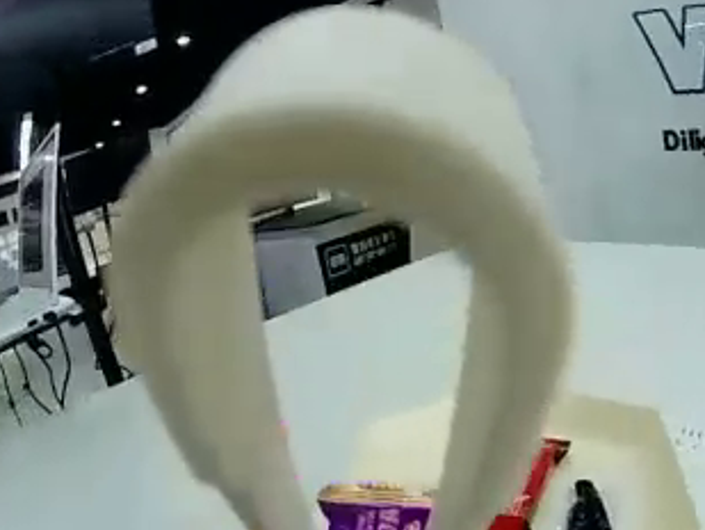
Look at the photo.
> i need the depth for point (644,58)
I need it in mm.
Approximately 1910 mm.
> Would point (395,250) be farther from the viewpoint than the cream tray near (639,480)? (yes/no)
Yes
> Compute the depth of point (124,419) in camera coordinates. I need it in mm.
About 473 mm from the camera.
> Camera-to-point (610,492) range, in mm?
The depth is 223 mm.
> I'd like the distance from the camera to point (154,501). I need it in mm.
312 mm, roughly.
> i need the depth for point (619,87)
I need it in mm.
Depth: 2062 mm.
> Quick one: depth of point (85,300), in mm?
Close to 703 mm.
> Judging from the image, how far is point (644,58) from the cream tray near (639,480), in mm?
It's about 2419 mm.
